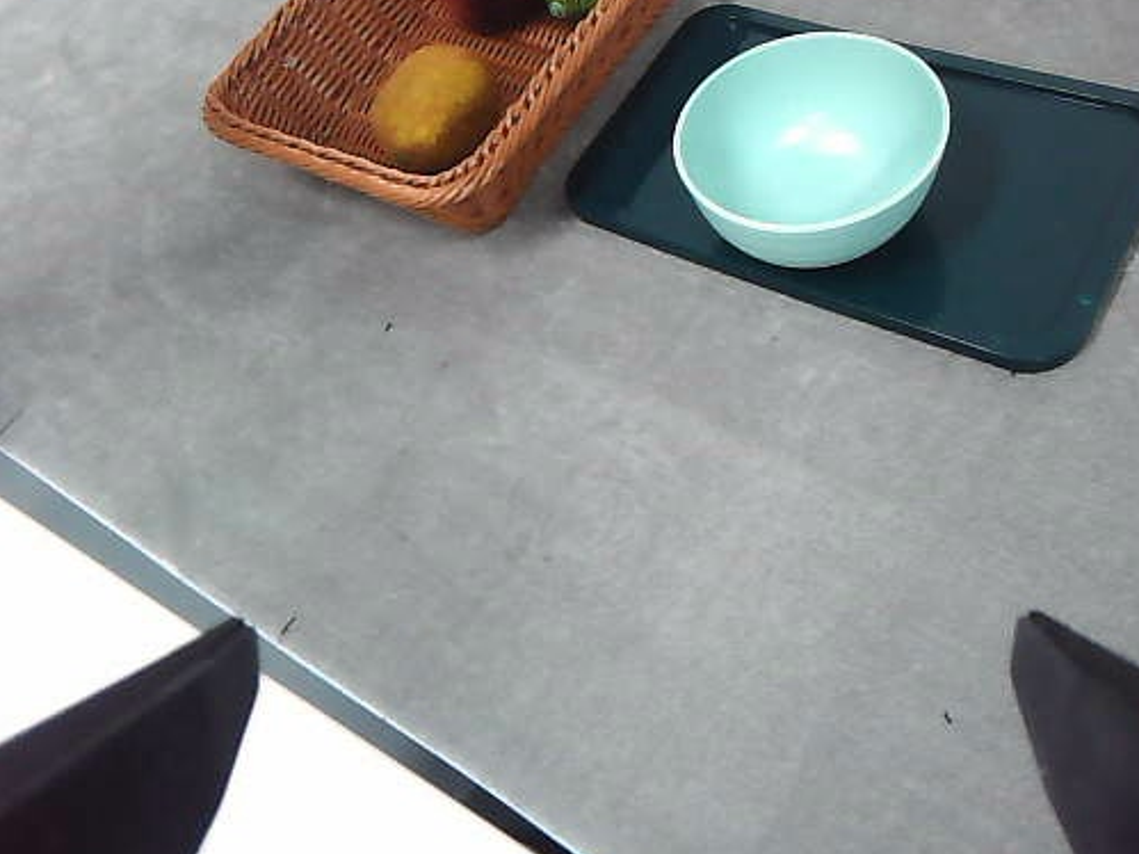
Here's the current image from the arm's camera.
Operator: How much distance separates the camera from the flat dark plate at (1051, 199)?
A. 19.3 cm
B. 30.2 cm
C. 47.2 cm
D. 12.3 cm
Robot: C. 47.2 cm
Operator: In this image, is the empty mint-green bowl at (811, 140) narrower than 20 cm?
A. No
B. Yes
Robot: B. Yes
